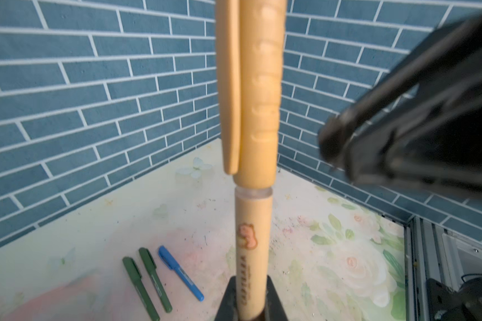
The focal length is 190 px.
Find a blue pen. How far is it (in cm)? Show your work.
Position in the image: (165, 256)
Endpoints: (158, 248), (202, 300)
Size in the image = sqrt((202 - 158)^2 + (300 - 248)^2) = 68 px
Real size ≈ 13.7 cm
Distance = focal length * real size / size in the image = 190 * 13.7 / 68 = 38.3 cm
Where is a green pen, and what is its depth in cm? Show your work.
Position in the image: (145, 254)
Endpoints: (142, 247), (170, 311)
Size in the image = sqrt((170 - 142)^2 + (311 - 247)^2) = 70 px
Real size ≈ 13.6 cm
Distance = focal length * real size / size in the image = 190 * 13.6 / 70 = 36.9 cm
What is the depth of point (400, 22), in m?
0.423
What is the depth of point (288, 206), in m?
0.548
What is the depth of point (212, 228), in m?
0.463
